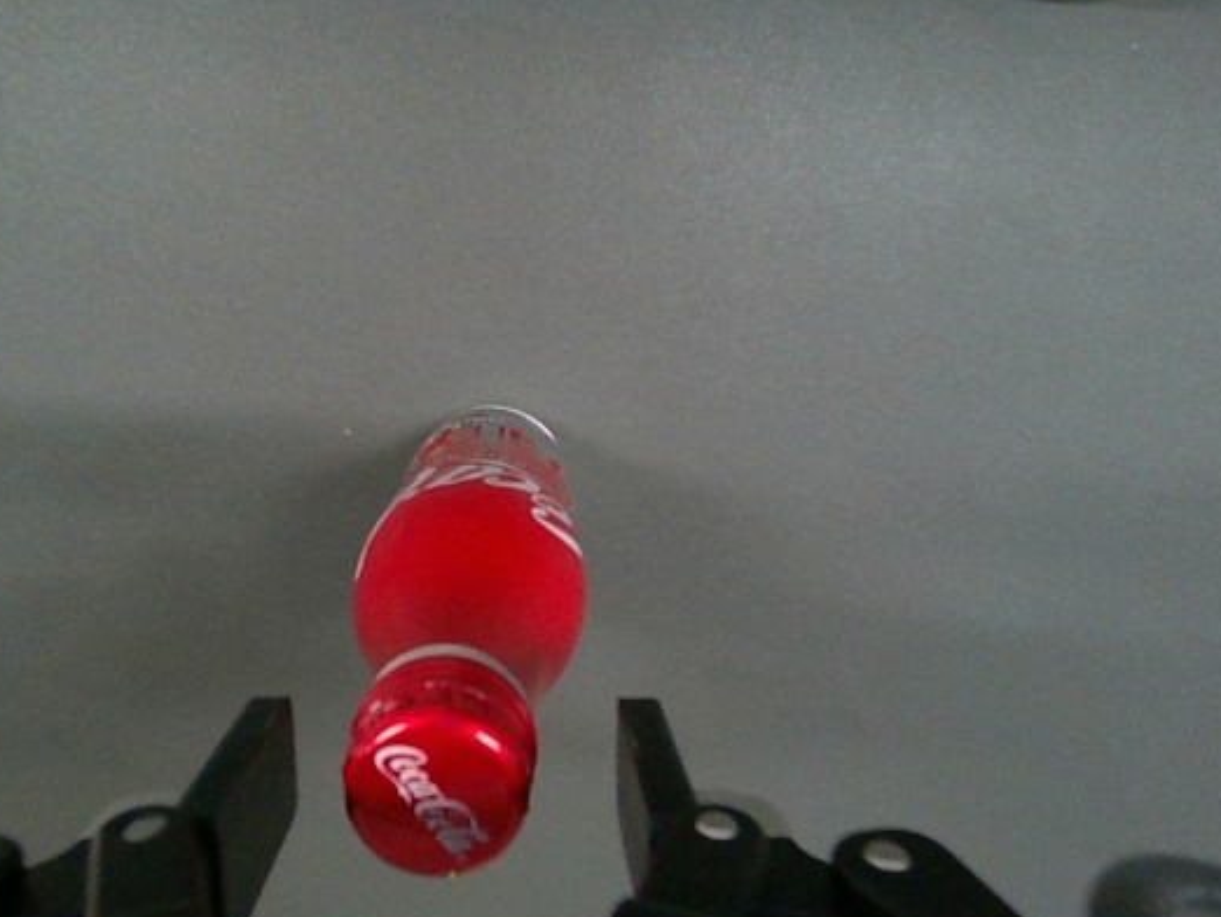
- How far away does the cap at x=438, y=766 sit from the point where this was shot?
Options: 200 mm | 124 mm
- 124 mm
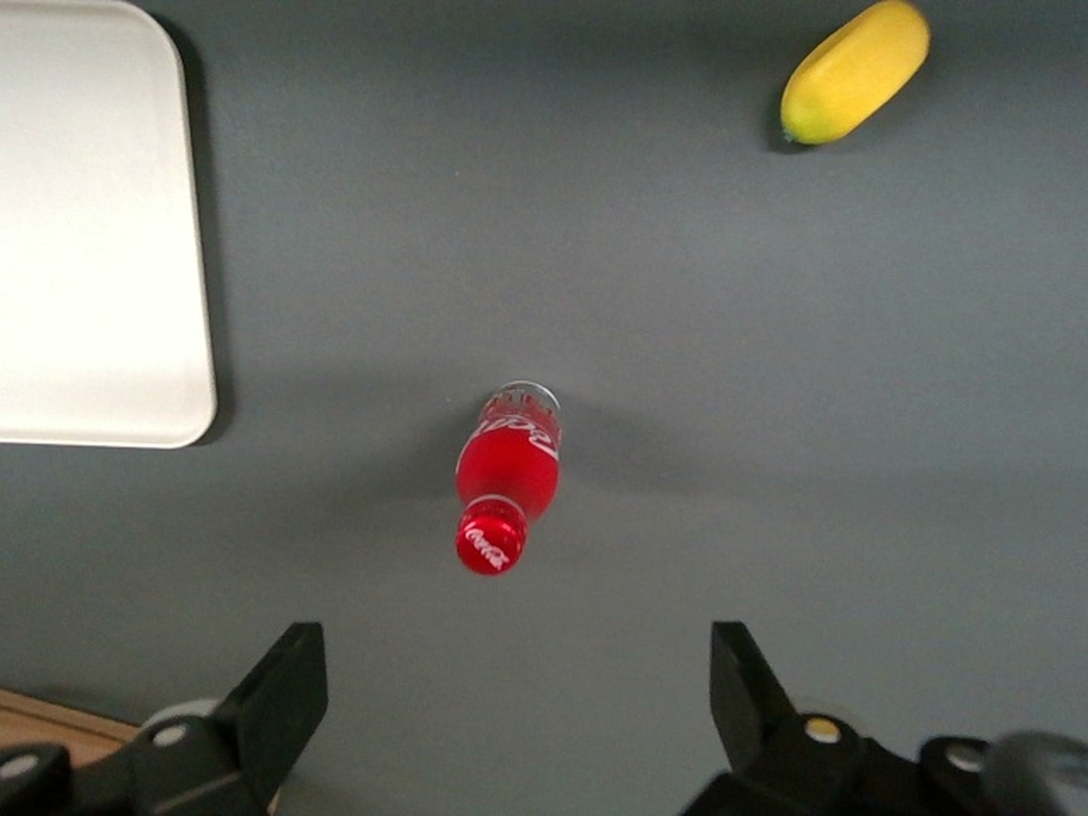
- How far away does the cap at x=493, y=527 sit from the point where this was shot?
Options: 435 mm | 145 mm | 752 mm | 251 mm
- 251 mm
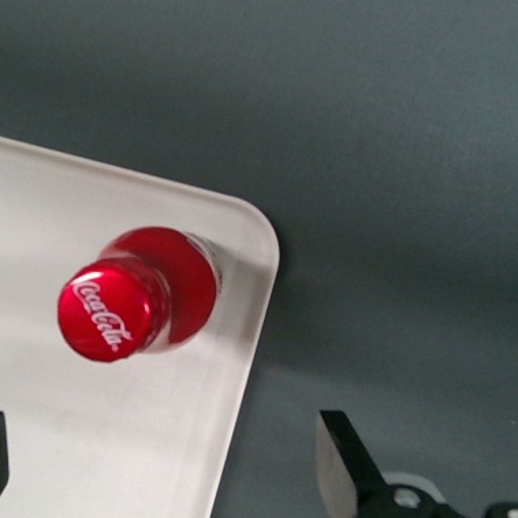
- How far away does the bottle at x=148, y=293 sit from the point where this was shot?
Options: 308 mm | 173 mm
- 173 mm
